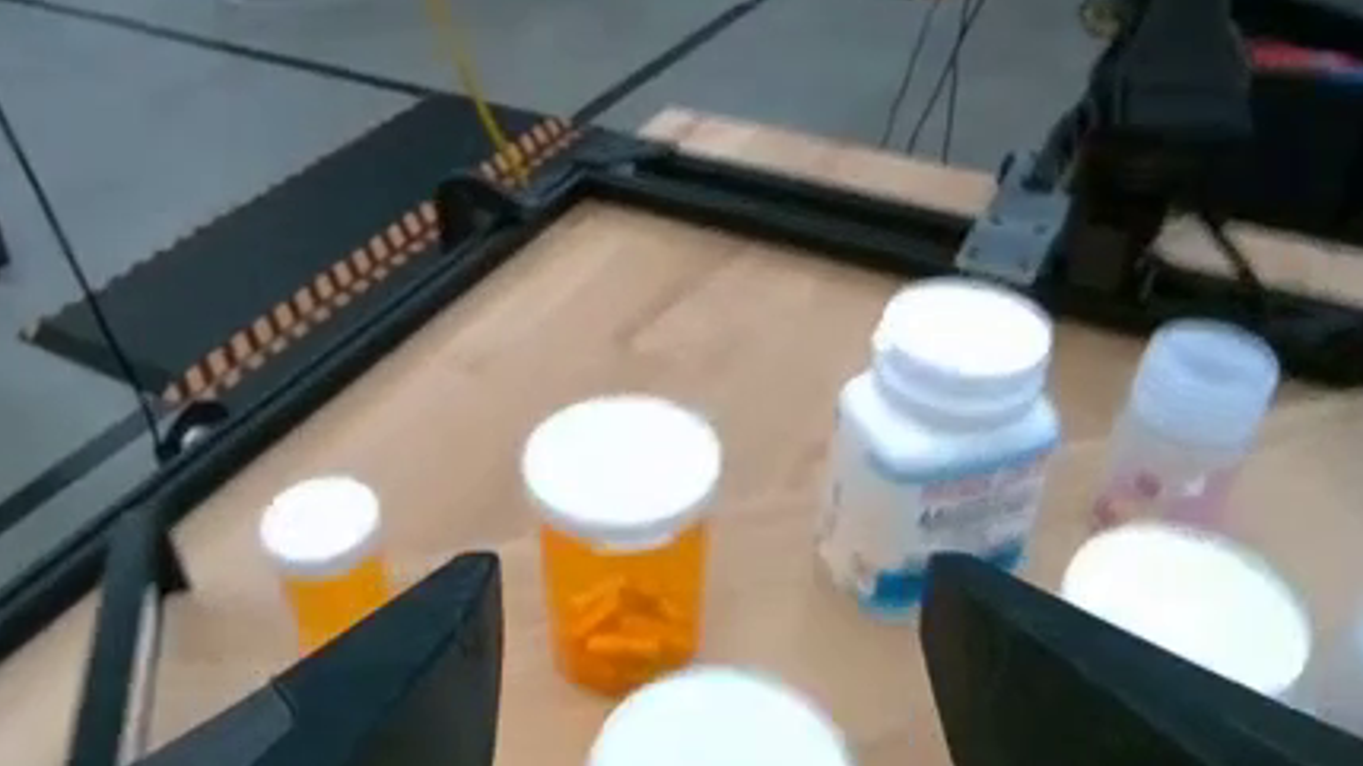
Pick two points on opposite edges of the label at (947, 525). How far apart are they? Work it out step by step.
True size ~ 5.3 cm
Endpoints: (825, 520), (1031, 530)
Apparent size = sqrt((1031 - 825)**2 + (530 - 520)**2) = 206 px
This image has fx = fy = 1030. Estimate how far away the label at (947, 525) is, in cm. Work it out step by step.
Depth = focal length * true size / apparent size = 1030 * 5.3 / 206 = 26.5 cm
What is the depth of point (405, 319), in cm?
65.2
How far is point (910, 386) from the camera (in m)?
0.242
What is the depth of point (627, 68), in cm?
333.1
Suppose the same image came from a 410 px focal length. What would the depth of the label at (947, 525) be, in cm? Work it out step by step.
Depth = focal length * true size / apparent size = 410 * 5.3 / 206 = 10.5 cm
